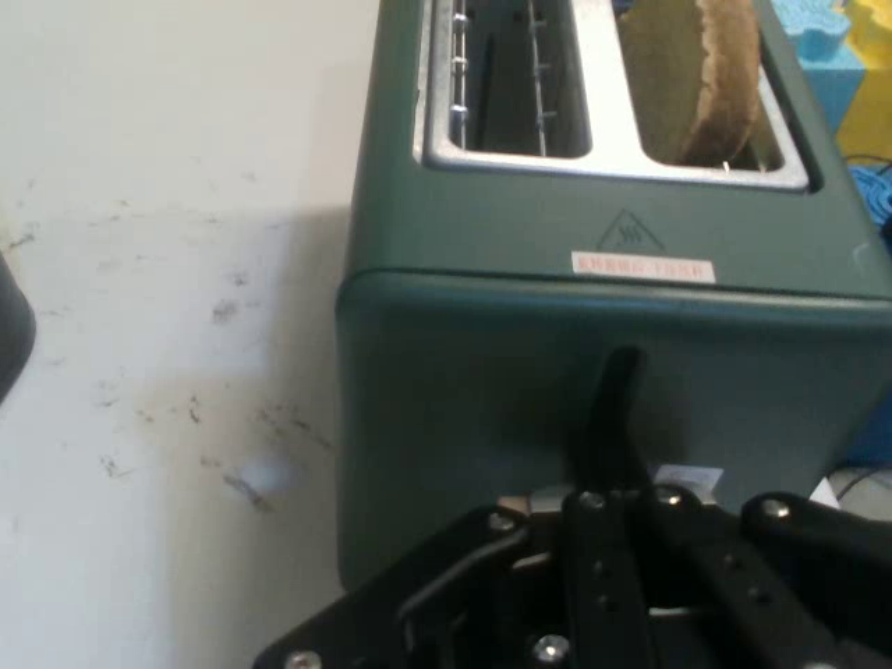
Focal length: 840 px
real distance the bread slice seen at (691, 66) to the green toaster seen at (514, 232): 0.09 m.
